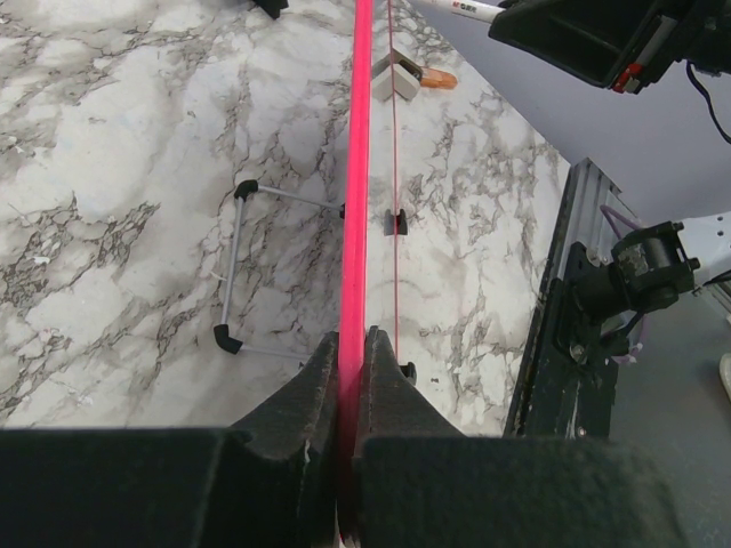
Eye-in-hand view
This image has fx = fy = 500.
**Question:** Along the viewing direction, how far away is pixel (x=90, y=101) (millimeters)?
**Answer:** 396 millimetres

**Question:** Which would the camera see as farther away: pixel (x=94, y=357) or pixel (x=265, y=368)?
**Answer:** Pixel (x=265, y=368)

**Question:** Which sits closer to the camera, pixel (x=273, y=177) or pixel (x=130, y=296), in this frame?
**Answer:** Pixel (x=130, y=296)

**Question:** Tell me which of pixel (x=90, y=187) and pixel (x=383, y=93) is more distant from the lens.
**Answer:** Pixel (x=383, y=93)

